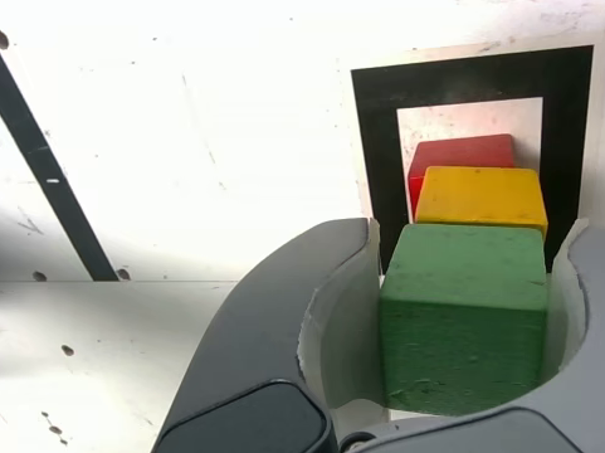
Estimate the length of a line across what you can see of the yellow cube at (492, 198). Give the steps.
True size ≈ 4.0 cm
Edge pixels: (422, 190), (543, 204)
Size in the image = √((543 − 422)² + (204 − 190)²) = 122 px
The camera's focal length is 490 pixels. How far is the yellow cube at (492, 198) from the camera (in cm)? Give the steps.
Depth = focal length × true size / size in the image = 490 × 4.0 / 122 = 16.1 cm
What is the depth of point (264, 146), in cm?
23.7
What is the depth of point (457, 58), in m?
0.200
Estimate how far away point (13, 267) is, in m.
0.318
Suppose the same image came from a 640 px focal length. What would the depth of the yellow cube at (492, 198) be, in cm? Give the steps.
Depth = focal length × true size / size in the image = 640 × 4.0 / 122 = 21.0 cm
